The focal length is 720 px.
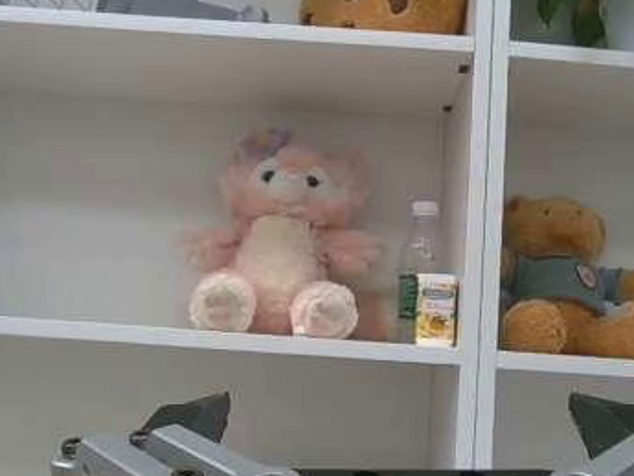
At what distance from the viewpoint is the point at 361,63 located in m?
0.851

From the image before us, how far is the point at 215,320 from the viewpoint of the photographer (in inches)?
30.60

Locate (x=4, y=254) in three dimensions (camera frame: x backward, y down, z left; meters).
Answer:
(-1.020, 0.023, 0.429)

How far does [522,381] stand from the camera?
969 millimetres

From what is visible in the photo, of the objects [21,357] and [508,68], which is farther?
[21,357]

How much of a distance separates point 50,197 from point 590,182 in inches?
30.22

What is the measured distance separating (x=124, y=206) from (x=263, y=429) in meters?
0.363

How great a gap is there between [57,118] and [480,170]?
61.5 centimetres

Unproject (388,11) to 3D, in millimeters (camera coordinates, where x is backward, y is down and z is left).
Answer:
(-889, -281, -90)

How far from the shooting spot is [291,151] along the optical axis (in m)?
0.918

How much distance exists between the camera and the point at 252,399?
0.978 m

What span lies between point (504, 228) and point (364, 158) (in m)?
0.219

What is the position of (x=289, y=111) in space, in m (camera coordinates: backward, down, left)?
(-1.032, -0.181, 0.037)

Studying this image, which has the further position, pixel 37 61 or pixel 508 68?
pixel 37 61

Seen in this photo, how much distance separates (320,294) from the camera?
781 millimetres

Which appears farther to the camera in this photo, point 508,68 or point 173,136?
point 173,136

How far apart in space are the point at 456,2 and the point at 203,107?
387 millimetres

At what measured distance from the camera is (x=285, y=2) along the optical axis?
41.84 inches

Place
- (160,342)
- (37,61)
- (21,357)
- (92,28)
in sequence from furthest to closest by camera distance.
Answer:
1. (21,357)
2. (37,61)
3. (92,28)
4. (160,342)

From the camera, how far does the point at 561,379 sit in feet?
3.179

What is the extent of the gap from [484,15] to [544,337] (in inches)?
14.32

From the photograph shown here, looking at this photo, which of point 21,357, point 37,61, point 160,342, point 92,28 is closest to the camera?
point 160,342

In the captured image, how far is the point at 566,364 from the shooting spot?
29.25 inches
